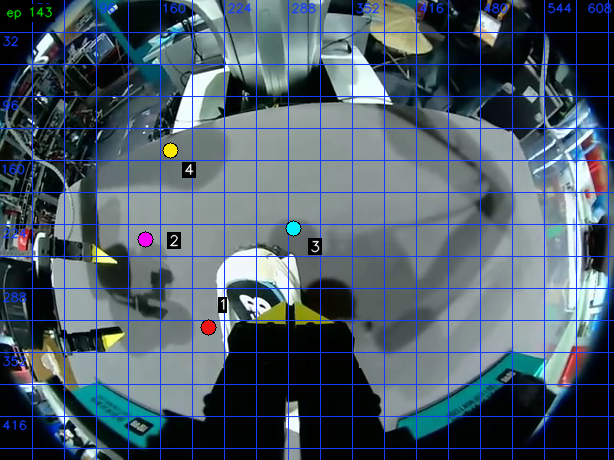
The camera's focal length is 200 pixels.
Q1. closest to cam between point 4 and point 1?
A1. point 1

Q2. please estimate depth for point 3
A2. 28.8 cm

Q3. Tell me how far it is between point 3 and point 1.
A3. 20.1 cm

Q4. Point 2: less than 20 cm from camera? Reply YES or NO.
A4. NO

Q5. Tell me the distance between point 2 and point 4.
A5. 17.8 cm

